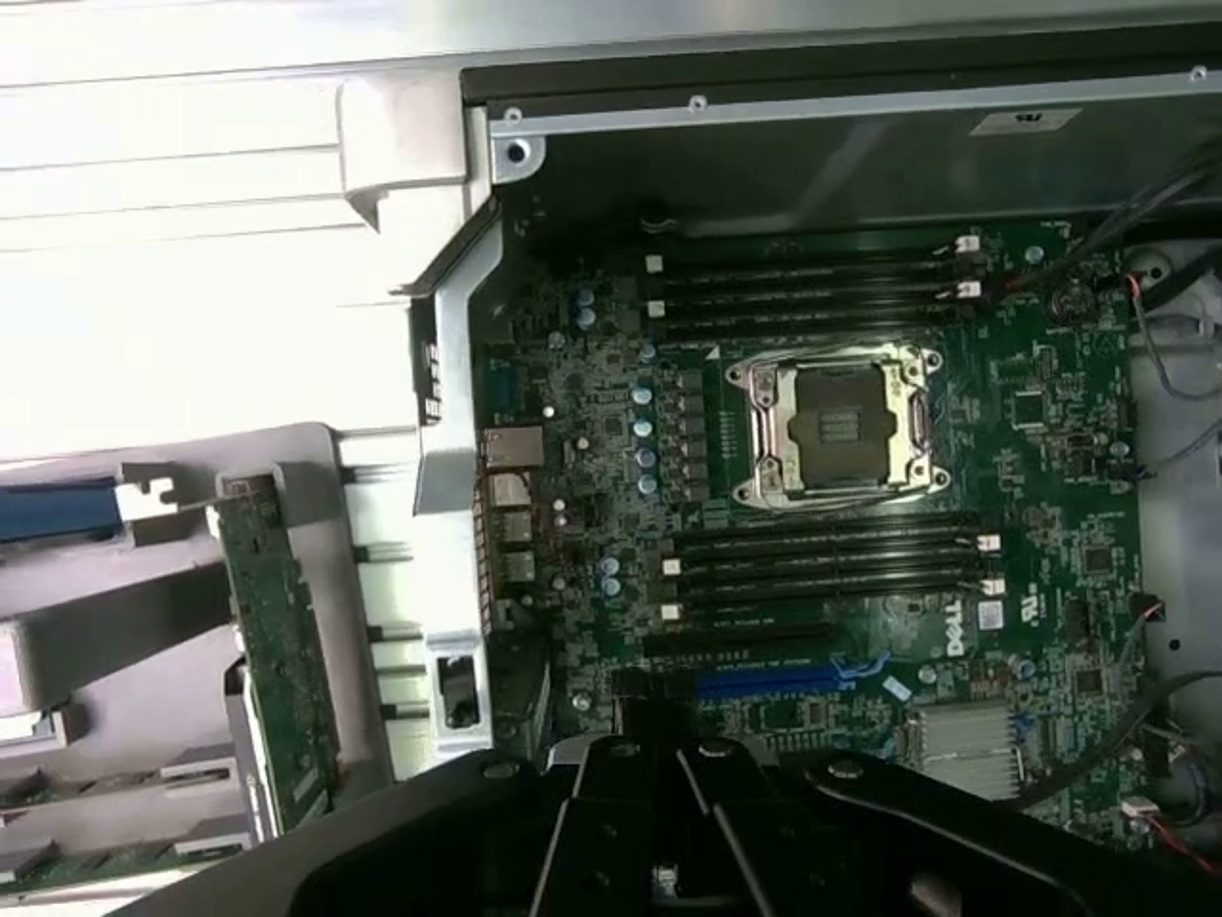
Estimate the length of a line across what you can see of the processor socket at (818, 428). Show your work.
Physical size ≈ 8.3 cm
Edge pixels: (753, 433), (928, 422)
Size in pixels = √((928 - 753)² + (433 - 422)²) = 175 px
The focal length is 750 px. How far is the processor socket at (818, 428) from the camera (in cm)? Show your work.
Depth = focal length × physical size / size in pixels = 750 × 8.3 / 175 = 35.6 cm
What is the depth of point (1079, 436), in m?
0.35
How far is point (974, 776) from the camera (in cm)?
35.1
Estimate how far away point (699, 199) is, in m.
0.31
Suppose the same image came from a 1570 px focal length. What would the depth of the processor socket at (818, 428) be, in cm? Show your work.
Depth = focal length × physical size / size in pixels = 1570 × 8.3 / 175 = 74.5 cm
